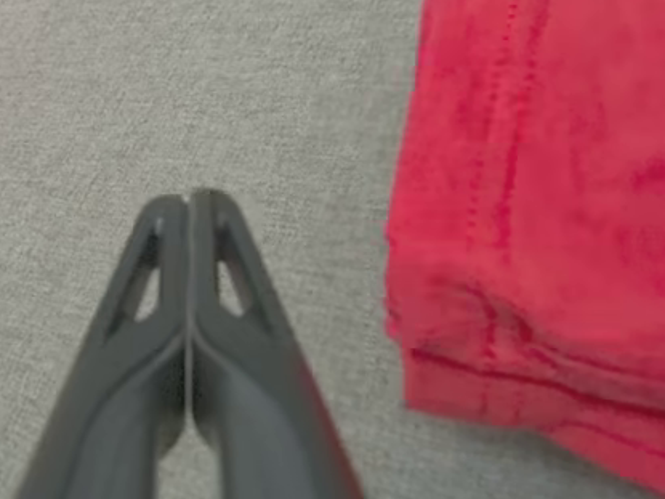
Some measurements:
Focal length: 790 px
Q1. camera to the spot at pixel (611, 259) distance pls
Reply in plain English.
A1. In this image, the depth of the spot at pixel (611, 259) is roughly 12.5 cm.

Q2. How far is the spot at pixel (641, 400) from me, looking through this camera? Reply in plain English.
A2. The depth at the spot at pixel (641, 400) is 12.2 cm.

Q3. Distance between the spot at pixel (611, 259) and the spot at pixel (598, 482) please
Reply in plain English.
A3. The straight-line distance between the spot at pixel (611, 259) and the spot at pixel (598, 482) is 5.2 cm.

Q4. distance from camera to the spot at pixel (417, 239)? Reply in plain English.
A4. The depth at the spot at pixel (417, 239) is 13.1 cm.

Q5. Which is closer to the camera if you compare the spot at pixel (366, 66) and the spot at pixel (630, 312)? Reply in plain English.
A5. Between the spot at pixel (366, 66) and the spot at pixel (630, 312), the one that comes first in depth is the spot at pixel (630, 312).

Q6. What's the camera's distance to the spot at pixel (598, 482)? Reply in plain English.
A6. The distance from the camera to the spot at pixel (598, 482) comes out to 15.9 cm.

